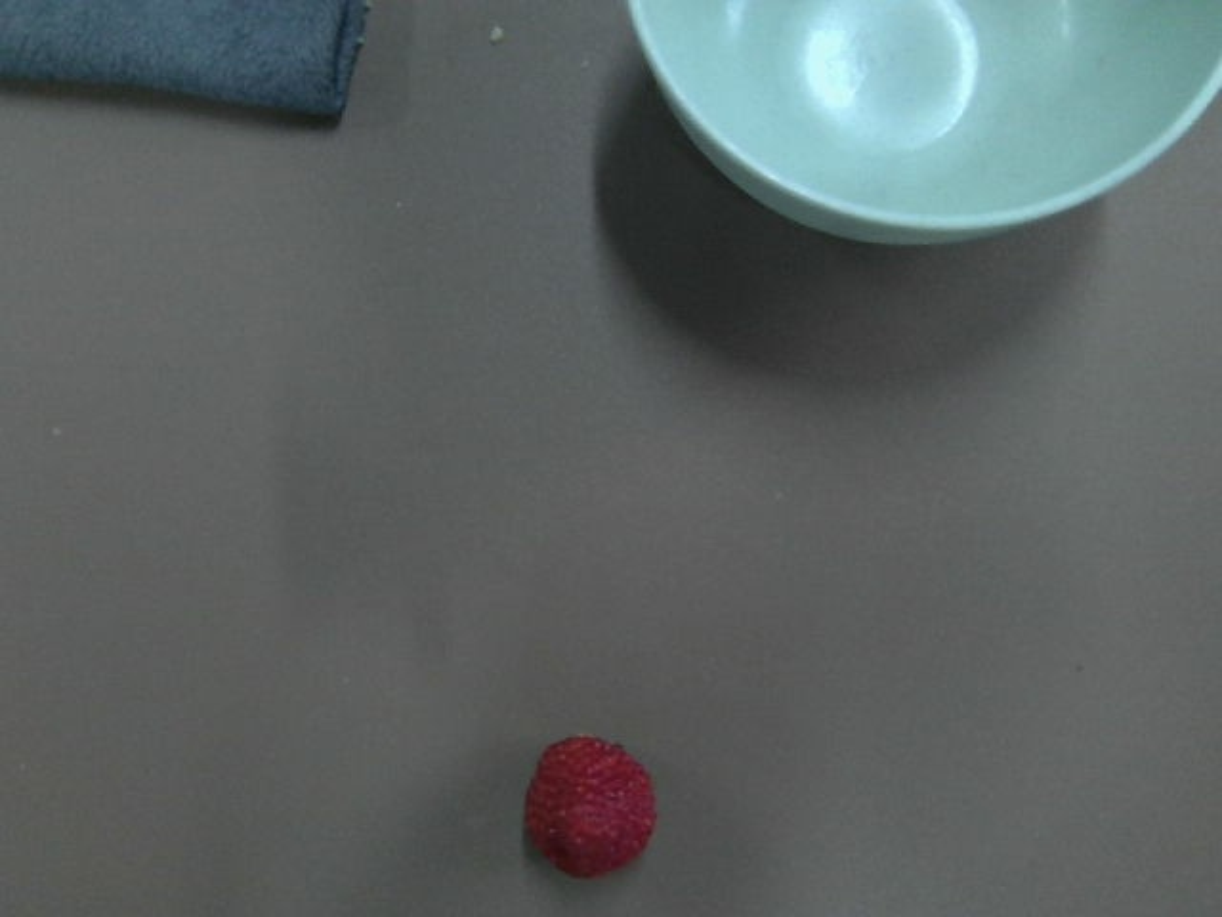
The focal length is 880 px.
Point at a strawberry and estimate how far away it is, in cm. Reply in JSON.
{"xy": [592, 812], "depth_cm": 19.8}
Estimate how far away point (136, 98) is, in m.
0.253
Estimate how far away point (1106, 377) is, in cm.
23.2
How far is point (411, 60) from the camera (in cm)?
25.0
